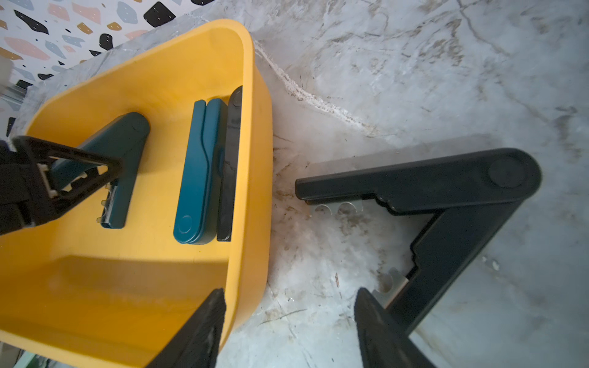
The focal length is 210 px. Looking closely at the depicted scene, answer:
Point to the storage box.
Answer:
(251,178)

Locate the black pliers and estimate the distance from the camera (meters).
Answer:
(446, 178), 0.125 meters

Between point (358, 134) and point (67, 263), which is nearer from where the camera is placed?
point (358, 134)

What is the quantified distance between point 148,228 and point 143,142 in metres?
0.111

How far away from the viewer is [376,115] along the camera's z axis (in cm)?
18.0

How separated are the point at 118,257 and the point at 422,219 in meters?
0.320

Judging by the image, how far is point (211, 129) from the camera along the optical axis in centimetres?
20.7

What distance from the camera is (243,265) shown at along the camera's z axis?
0.113 meters

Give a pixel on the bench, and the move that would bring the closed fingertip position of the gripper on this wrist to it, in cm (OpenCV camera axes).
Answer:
(414, 79), offset (10.5, -13.3, 8.1)

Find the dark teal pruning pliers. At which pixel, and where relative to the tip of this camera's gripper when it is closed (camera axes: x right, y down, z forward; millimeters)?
(197, 172), offset (-88, -60, 100)

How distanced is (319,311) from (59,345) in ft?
0.602

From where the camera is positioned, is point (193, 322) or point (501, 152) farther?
point (501, 152)

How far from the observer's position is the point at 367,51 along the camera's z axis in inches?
7.84

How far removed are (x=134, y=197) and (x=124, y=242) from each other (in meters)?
0.052

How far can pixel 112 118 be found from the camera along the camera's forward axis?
0.948 feet

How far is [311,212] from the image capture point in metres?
0.179

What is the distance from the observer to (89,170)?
216mm

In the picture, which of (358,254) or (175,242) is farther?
(175,242)

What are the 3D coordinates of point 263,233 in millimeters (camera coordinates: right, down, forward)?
(-20, 35, 152)

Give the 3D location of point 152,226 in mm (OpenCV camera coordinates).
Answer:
(-160, 47, 239)

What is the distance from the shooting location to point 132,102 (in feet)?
0.864
